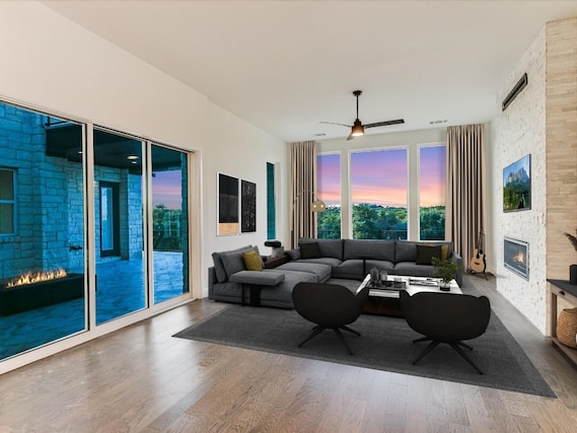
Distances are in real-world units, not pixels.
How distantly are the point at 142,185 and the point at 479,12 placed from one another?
4.40m

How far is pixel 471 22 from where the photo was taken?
3386mm

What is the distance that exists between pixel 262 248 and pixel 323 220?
2.03 meters

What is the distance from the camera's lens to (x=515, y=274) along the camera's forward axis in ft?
14.7

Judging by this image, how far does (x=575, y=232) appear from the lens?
3.36 metres

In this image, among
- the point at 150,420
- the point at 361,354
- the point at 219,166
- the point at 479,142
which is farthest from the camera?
the point at 479,142

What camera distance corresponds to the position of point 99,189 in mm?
3843

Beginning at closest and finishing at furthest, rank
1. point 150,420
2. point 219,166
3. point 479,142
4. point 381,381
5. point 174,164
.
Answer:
point 150,420
point 381,381
point 174,164
point 219,166
point 479,142

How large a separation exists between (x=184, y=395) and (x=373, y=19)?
12.7 ft

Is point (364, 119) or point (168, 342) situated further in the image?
point (364, 119)

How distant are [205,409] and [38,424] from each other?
1055mm

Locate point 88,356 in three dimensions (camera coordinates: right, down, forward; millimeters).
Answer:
(-1917, 1344, 3146)

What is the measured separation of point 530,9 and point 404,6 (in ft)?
4.25

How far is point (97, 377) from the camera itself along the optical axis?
8.92ft

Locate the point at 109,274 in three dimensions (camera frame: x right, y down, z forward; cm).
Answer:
(-218, 70, 397)

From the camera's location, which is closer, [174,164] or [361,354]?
[361,354]

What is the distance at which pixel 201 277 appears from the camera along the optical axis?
17.6ft

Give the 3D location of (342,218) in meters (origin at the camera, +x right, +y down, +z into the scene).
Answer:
(1.42, 0.05, 8.50)

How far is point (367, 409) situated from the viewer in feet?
7.32

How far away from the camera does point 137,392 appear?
8.12ft

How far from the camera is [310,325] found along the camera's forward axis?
13.0ft

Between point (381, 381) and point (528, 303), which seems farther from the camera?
point (528, 303)

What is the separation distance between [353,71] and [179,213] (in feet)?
11.1
